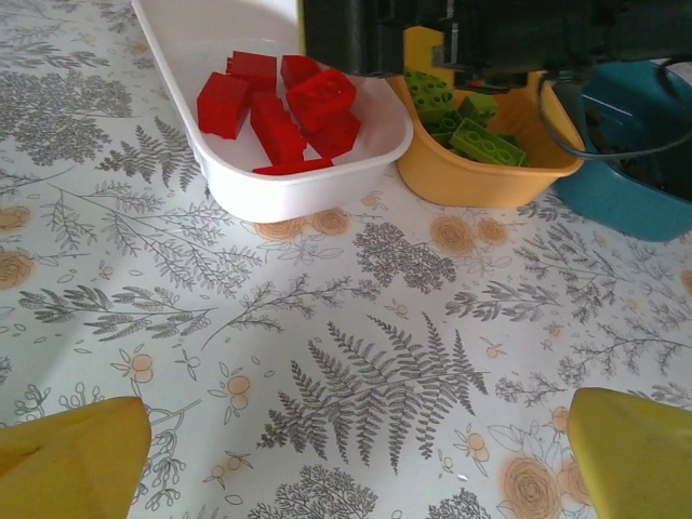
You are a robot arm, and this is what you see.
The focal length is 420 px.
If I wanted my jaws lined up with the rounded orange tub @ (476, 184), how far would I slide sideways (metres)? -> right by 0.099 m
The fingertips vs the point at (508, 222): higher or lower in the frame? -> lower
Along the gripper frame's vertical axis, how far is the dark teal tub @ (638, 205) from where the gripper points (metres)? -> down by 0.048 m
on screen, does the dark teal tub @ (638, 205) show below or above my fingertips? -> above
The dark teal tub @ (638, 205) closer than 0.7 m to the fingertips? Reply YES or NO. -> YES
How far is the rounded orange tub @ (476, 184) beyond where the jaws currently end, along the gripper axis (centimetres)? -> 26.2 cm
